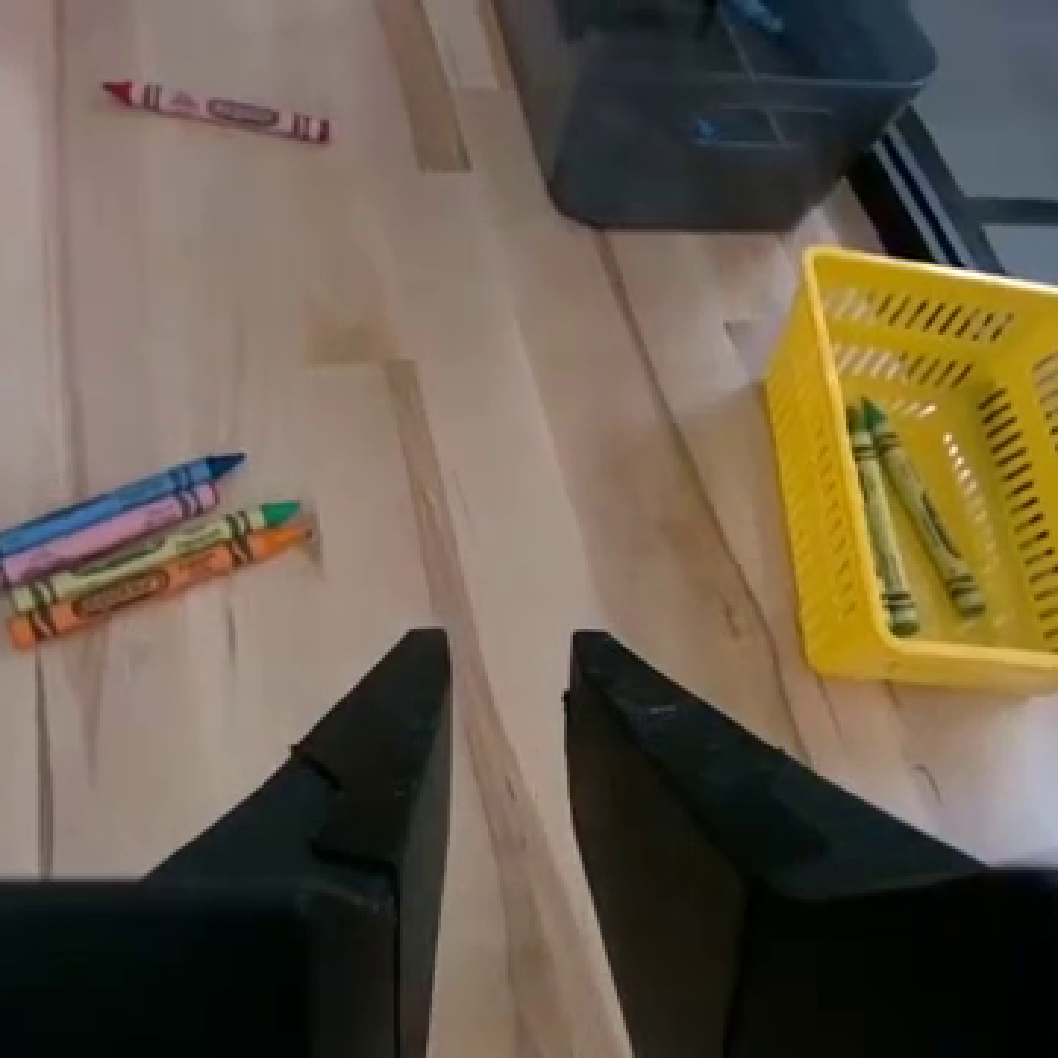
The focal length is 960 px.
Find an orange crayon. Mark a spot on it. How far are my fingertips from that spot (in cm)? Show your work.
Where the fingertips would meet: at (527, 685), depth ≈ 10.9 cm
Orange crayon: at (210, 562), depth ≈ 29.2 cm
Forward = object depth - fingertip depth = 29.2 - 10.9 = 18.3 cm
Right of the fingertips ≈ -7.9 cm
Down from the fingertips ≈ -0.6 cm
Straight-line distance = √(forward² + right² + down²) = √(18.3² + (-7.9)² + (-0.6)²) = 19.9 cm
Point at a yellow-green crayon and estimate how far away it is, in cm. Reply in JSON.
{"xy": [941, 545], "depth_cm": 34.1}
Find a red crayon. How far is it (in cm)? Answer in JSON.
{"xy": [151, 98], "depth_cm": 38.7}
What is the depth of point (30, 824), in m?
0.254
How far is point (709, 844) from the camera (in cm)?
6.7
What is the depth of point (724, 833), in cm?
6.5
